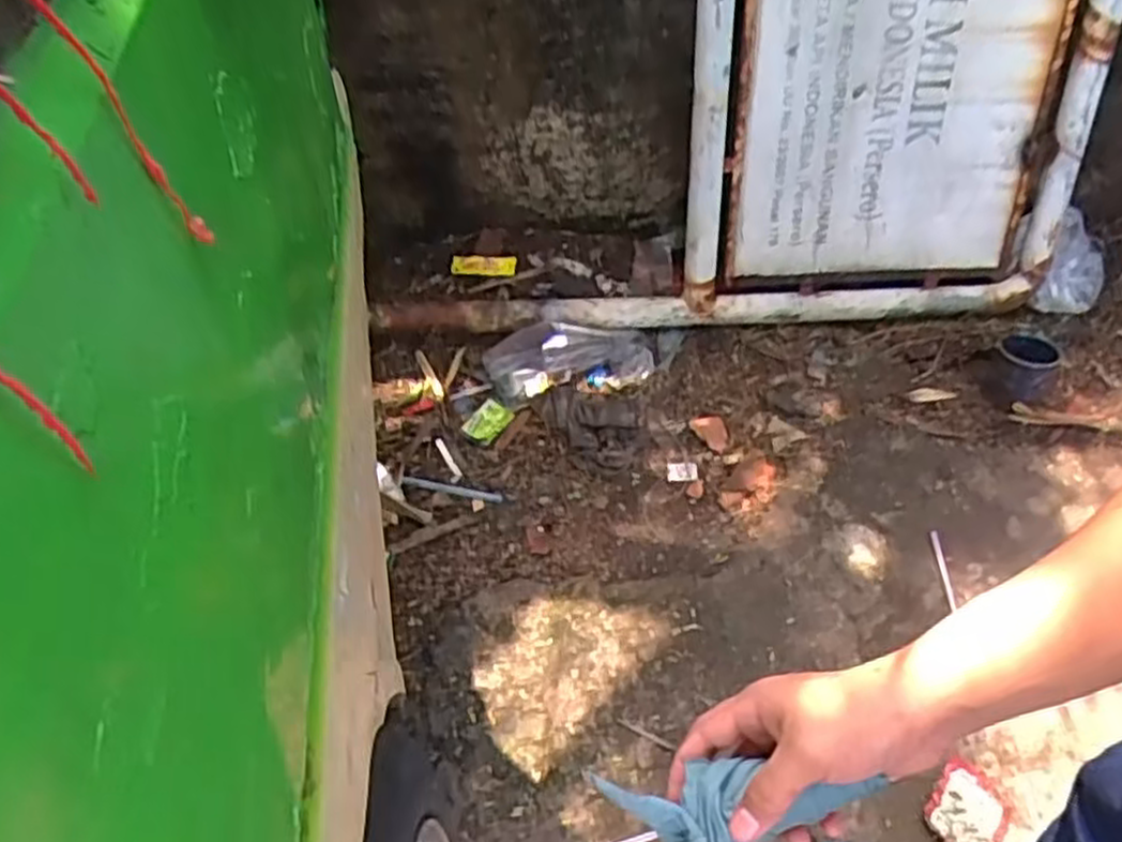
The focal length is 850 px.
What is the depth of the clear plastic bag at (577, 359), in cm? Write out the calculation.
Edges: (484, 370), (682, 338)
Physical size ≈ 36.2 cm
Size in the image = sqrt((682 - 484)^2 + (370 - 338)^2) = 201 px
Distance = focal length * physical size / size in the image = 850 * 36.2 / 201 = 153.1 cm
